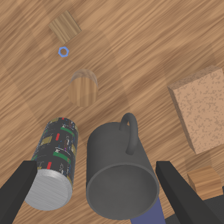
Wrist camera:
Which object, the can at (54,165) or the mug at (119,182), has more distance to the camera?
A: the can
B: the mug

B

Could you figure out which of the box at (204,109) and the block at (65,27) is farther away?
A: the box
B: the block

A

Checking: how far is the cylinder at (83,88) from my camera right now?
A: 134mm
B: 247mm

B

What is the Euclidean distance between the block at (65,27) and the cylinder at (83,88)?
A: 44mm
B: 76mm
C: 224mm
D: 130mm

B

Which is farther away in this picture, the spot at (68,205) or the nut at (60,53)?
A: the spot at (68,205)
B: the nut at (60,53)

A

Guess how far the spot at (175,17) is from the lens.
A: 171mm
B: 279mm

B

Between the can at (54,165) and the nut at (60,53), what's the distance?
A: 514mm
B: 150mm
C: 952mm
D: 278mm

B

